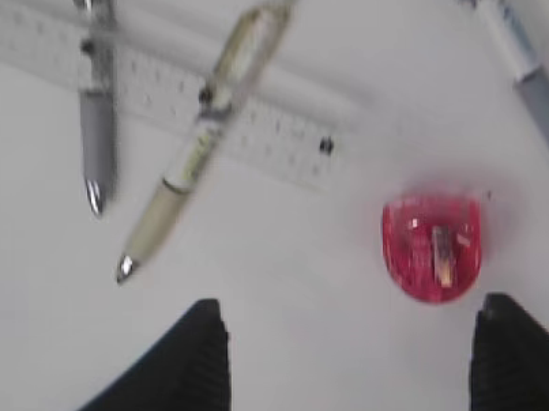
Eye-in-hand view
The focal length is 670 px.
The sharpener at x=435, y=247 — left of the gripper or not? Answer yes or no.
no
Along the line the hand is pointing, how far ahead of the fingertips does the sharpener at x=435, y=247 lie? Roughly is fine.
Close to 0.12m.
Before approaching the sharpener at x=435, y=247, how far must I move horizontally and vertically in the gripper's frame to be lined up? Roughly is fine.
Shift 0.04m right and 0.05m down.
